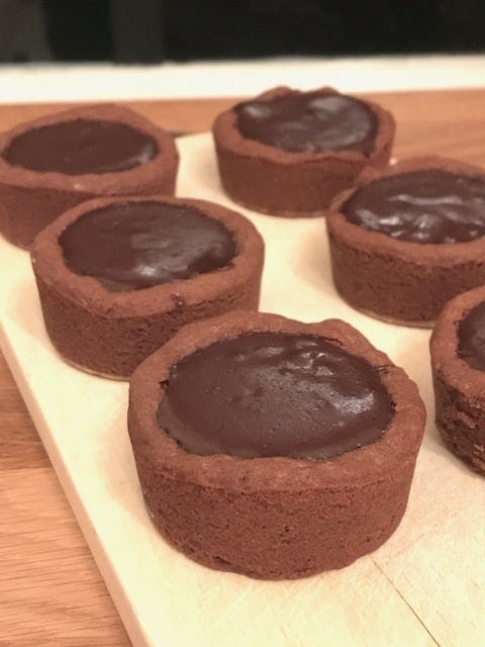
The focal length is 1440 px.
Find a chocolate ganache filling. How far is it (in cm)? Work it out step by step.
Location: (275, 399)
Edges: (162, 397), (390, 399)
Size in the image = sqrt((390 - 162)^2 + (399 - 397)^2) = 228 px
Actual size ≈ 6.2 cm
Distance = focal length * actual size / size in the image = 1440 * 6.2 / 228 = 39.2 cm
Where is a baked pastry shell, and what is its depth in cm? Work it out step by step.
Location: (274, 487)
Edges: (134, 453), (407, 489)
Size in the image = sqrt((407 - 134)^2 + (489 - 453)^2) = 275 px
Actual size ≈ 7.3 cm
Distance = focal length * actual size / size in the image = 1440 * 7.3 / 275 = 38.2 cm
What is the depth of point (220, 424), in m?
0.385
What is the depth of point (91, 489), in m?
0.405
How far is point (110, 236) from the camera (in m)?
0.461
